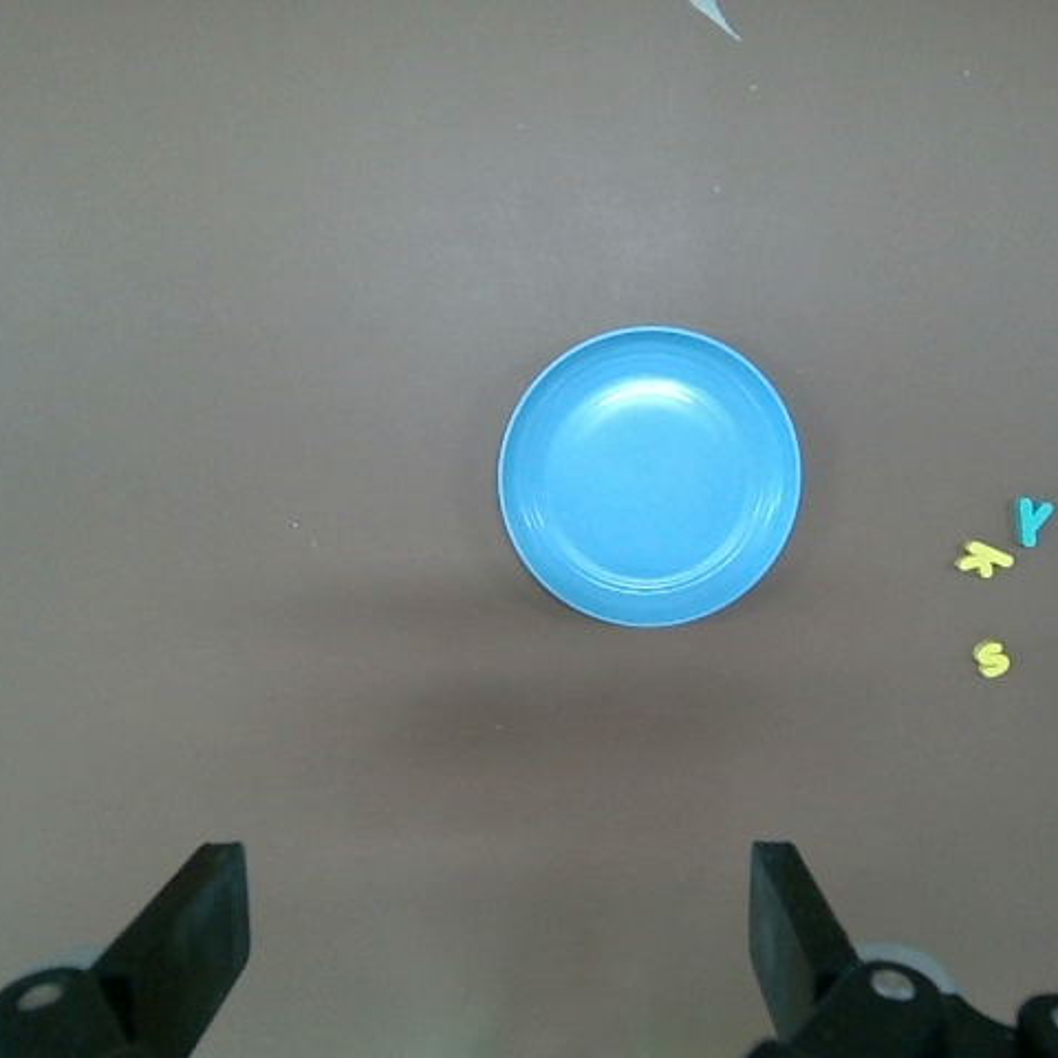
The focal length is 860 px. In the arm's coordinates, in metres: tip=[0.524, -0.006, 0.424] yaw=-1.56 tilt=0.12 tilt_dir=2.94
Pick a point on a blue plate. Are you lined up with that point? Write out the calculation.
Blue plate: at (653, 479)
Going straight down, the gripper lands at: (555, 504)
Gap right in the picture ≈ 0.066 m
Gap up in the picture ≈ 0.015 m
Picture right, in the arm's axes = (cos(yaw), sin(yaw)) = (cos(-1.56), sin(-1.56)) = (0.011, -1.000)
Picture up, in the arm's axes = (-sin(yaw), cos(yaw)) = (1.000, 0.011)
Move = gap right · picture right + gap up · picture up = 0.066 · (0.011, -1.000) + 0.015 · (1.000, 0.011) = (0.016, -0.066) m
New position = tip + move = (0.524, -0.006) + (0.016, -0.066) = (0.540, -0.072) m
Distance to move = √(0.016² + (-0.066)²) = 0.068 m
Lined up (within 0.02 m)? 0.068 ≥ 0.02, so no
